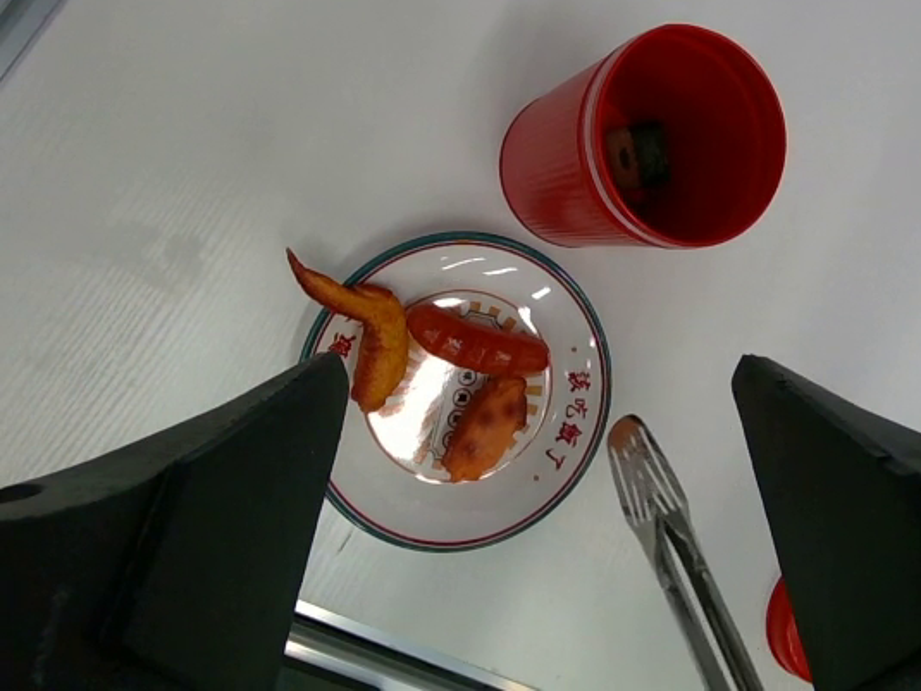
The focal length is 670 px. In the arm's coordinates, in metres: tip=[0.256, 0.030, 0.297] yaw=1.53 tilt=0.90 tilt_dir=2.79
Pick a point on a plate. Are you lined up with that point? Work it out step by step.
Plate: pixel (400, 495)
Spot straight below the gripper: (389, 304)
Error right in the image ≈ 0.010 m
Error up in the image ≈ -0.121 m
Image right, in the arm's axes = (cos(yaw), sin(yaw)) = (cos(1.53), sin(1.53)) = (0.041, 0.999)
Image up, in the arm's axes = (-sin(yaw), cos(yaw)) = (-0.999, 0.041)
Move = error right × image right + error up × image up = 0.010 × (0.041, 0.999) + (-0.121) × (-0.999, 0.041) = (0.121, 0.005) m
New position = tip + move = (0.256, 0.030) + (0.121, 0.005) = (0.377, 0.035) m
Length of the move = √(0.121² + 0.005²) = 0.121 m
Lined up (within 0.02 m)? 0.121 ≥ 0.02, so no
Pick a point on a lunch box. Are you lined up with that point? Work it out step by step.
Lunch box: pixel (555, 188)
Spot straight below the gripper: (389, 304)
Error right in the image ≈ 0.079 m
Error up in the image ≈ 0.065 m
Image right, in the arm's axes = (cos(yaw), sin(yaw)) = (cos(1.53), sin(1.53)) = (0.041, 0.999)
Image up, in the arm's axes = (-sin(yaw), cos(yaw)) = (-0.999, 0.041)
Move = error right × image right + error up × image up = 0.079 × (0.041, 0.999) + 0.065 × (-0.999, 0.041) = (-0.062, 0.082) m
New position = tip + move = (0.256, 0.030) + (-0.062, 0.082) = (0.194, 0.112) m
Length of the move = √((-0.062)² + 0.082²) = 0.103 m
Lined up (within 0.02 m)? 0.103 ≥ 0.02, so no
